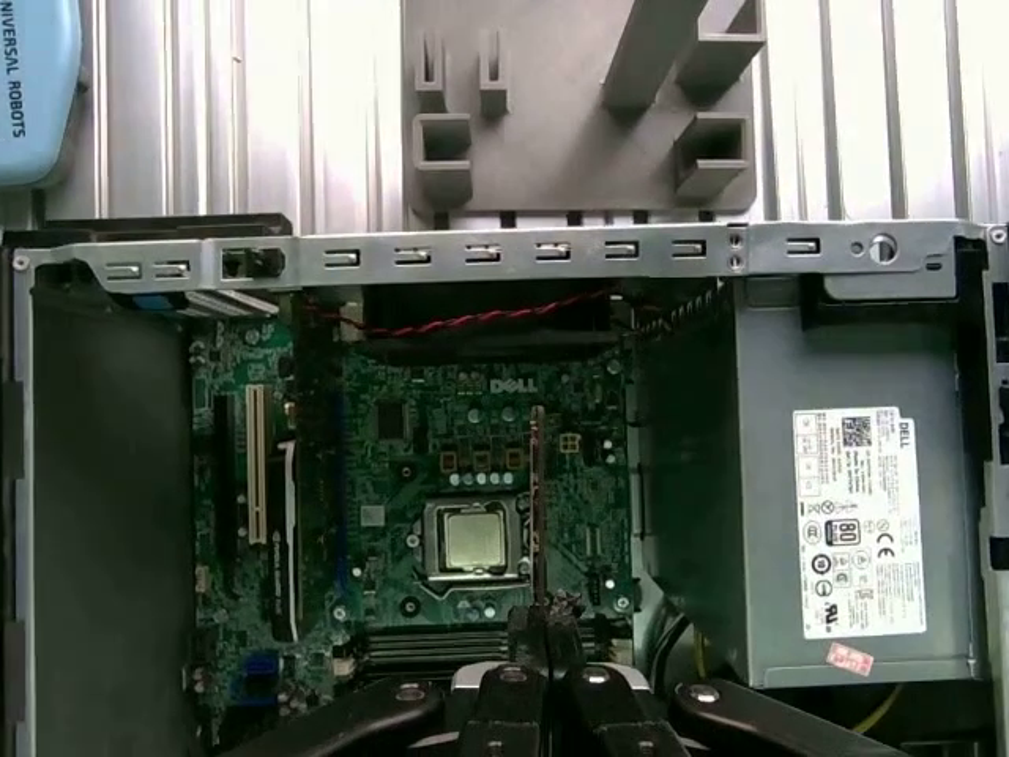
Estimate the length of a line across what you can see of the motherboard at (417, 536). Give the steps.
True span ≈ 24.2 cm
Opposite edges: (196, 535), (630, 537)
Span in the image = √((630 - 196)² + (537 - 535)²) = 434 px
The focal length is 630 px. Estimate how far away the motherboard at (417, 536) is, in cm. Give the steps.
Distance = focal length · true span / span in the image = 630 · 24.2 / 434 = 35.1 cm
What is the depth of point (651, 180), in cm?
36.8
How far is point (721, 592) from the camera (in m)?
0.234
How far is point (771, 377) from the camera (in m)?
0.213
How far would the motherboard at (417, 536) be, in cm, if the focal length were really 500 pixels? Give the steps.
Distance = focal length · true span / span in the image = 500 · 24.2 / 434 = 27.9 cm
